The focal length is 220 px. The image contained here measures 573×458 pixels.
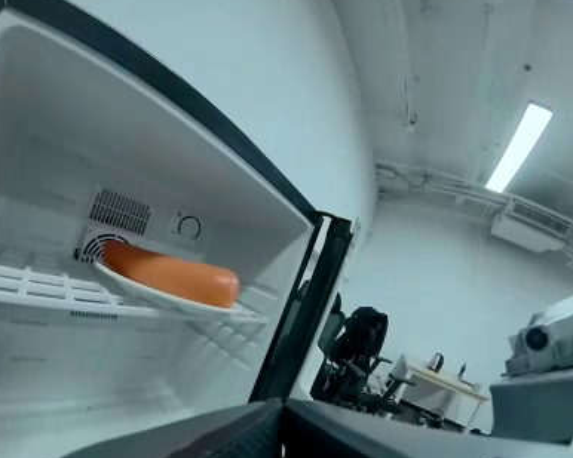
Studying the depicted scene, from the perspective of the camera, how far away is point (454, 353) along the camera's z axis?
214.5 centimetres

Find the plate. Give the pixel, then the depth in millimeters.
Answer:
(152, 292), 182 millimeters

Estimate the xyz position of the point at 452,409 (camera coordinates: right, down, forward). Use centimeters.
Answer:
(217.5, 213.0, 184.6)

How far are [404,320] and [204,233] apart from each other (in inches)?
115.14

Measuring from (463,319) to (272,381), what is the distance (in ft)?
10.260

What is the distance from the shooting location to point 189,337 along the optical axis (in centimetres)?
37.6

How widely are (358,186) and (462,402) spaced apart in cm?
296.0

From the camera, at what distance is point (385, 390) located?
58.13 inches

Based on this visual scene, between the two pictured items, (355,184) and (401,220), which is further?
(401,220)

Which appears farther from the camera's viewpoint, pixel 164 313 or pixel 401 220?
pixel 401 220

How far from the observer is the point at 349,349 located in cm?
166.3

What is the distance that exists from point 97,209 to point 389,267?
3.103m

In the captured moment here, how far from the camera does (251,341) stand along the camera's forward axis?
30.9 centimetres

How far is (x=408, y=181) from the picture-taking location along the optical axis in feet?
8.939

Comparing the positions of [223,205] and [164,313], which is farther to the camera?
[223,205]

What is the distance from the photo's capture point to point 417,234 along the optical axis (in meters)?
2.847

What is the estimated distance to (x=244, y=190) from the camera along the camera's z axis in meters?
0.263

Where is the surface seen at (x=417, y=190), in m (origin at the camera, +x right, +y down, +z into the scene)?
(1.708, -0.569, 2.798)
